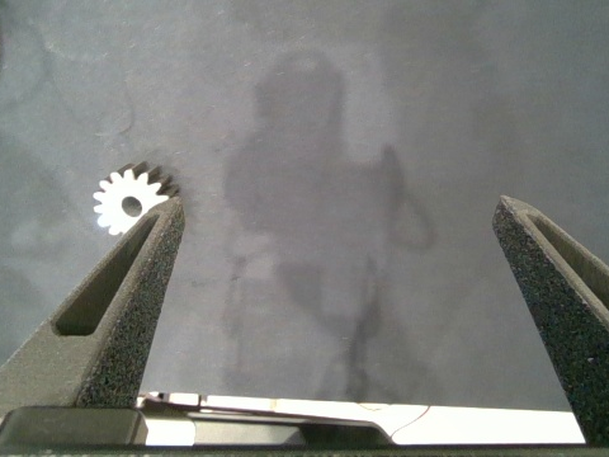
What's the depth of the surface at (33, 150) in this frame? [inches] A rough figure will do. about 11 in
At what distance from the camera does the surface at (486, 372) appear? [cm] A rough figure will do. about 37 cm
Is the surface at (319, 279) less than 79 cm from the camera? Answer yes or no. yes
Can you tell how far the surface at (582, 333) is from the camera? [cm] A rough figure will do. about 9 cm
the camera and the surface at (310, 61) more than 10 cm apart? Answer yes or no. yes
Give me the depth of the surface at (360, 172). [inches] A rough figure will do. about 12 in
